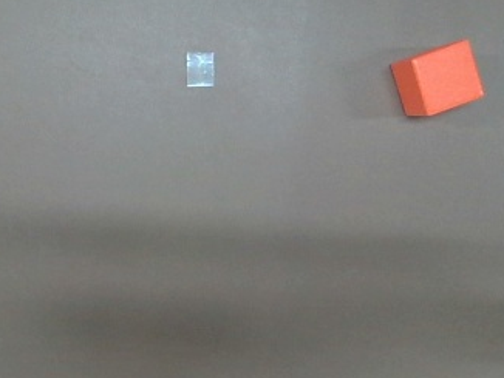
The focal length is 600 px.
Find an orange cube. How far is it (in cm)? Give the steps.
Pixel: (438, 81)
Edge pixels: (429, 51), (447, 109)
Apparent size = √((447 - 429)² + (109 - 51)²) = 61 px
Physical size ≈ 4.9 cm
Depth = focal length × physical size / apparent size = 600 × 4.9 / 61 = 48.2 cm
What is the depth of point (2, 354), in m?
0.57
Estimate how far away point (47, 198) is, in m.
0.54
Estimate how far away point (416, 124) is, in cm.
53.6
